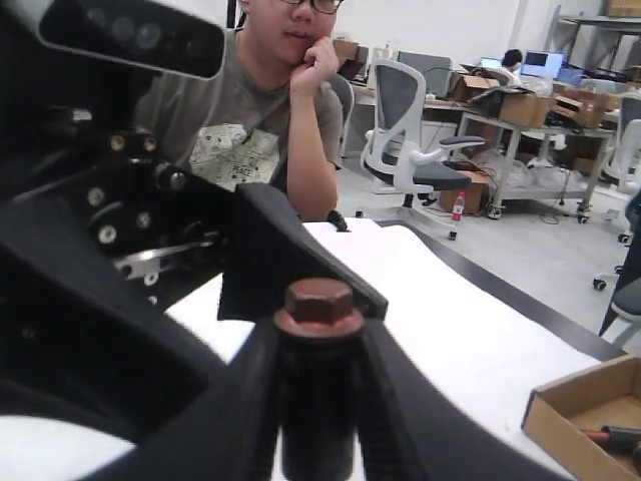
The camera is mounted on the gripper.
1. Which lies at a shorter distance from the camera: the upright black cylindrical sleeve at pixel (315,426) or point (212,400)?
point (212,400)
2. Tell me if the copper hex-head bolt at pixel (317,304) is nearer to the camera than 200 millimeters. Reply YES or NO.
YES
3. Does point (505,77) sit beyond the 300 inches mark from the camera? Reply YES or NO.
NO
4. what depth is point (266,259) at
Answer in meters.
0.178 meters
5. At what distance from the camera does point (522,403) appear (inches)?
17.5 inches
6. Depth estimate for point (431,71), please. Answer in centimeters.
369.2 centimeters
